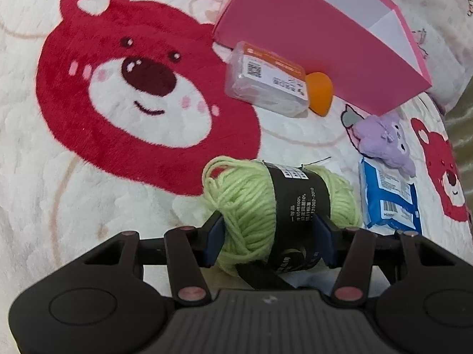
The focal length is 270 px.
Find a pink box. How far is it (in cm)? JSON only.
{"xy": [319, 41], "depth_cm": 26.6}
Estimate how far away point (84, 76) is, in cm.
17.6
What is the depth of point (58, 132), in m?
0.149
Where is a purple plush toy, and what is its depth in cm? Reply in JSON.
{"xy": [386, 141], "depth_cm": 32.1}
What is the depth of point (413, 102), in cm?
50.3
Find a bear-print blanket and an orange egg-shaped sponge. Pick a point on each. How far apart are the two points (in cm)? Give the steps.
Bear-print blanket: at (50, 183), depth: about 13.4 cm
Orange egg-shaped sponge: at (321, 93), depth: about 29.9 cm
Offset across the image: about 22.6 cm
Depth offset = 29.9 - 13.4 = 16.5 cm
Distance = sqrt(offset across the image^2 + depth offset^2) = sqrt(22.6^2 + 16.5^2) = 28.0 cm
